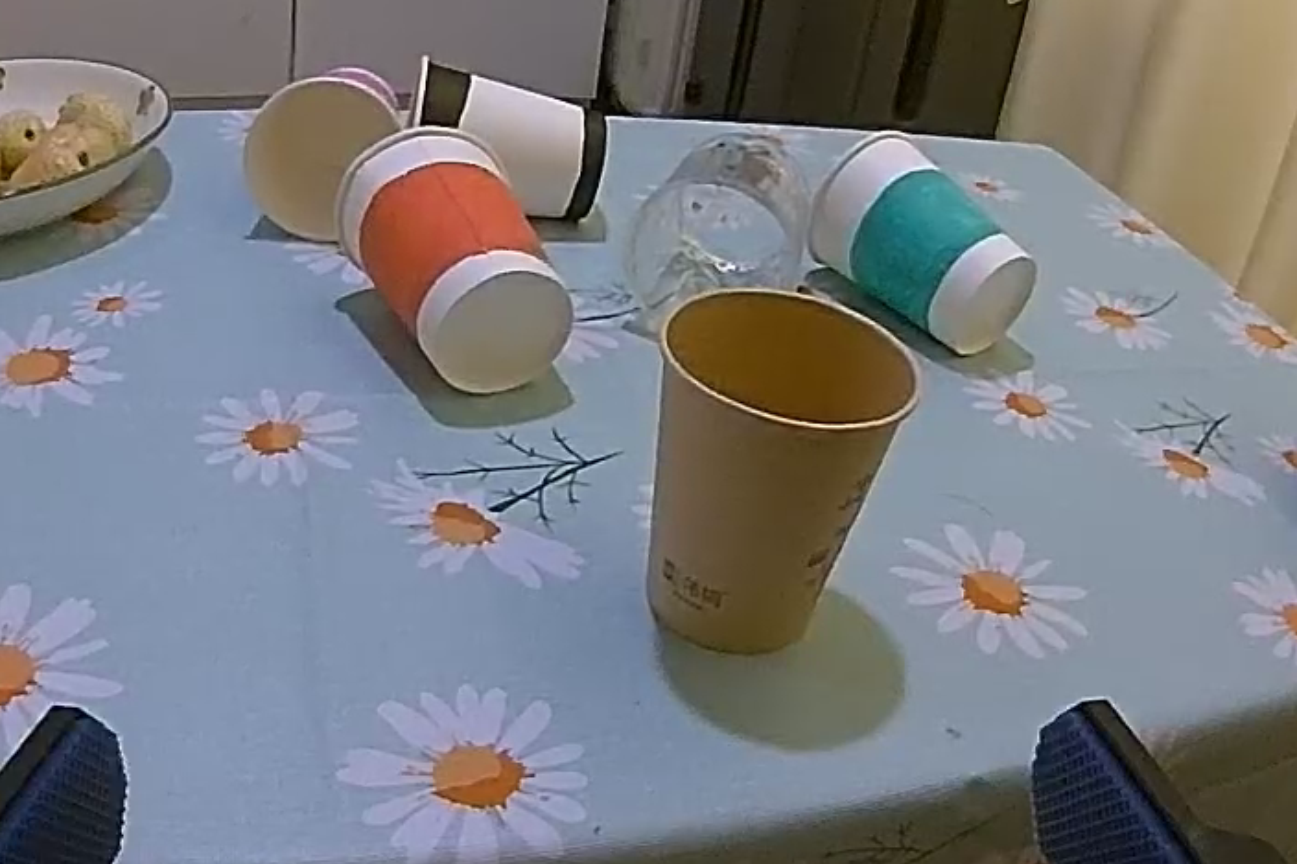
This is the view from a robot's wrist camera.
Suppose two copies of the orange-banded cup @ (432, 221) slid sideways at the same speed in opposite directions. Which way, right or left, is the one that exits the photo first going?
1) left
2) right
Answer:
1) left
On a slide of this picture viewed from its printed side, which way from the tan paper cup @ (789, 378) is the orange-banded cup @ (432, 221), left or right?
1) right
2) left
Answer:
2) left
If every pixel's x were replaced by width minus x, which side would the teal-banded cup @ (903, 229) land on, left or right?
1) right
2) left
Answer:
2) left
Suppose the arm on whichever side of the frame is closer handles the teal-banded cup @ (903, 229). Is that the right-side arm?
1) no
2) yes
Answer:
2) yes
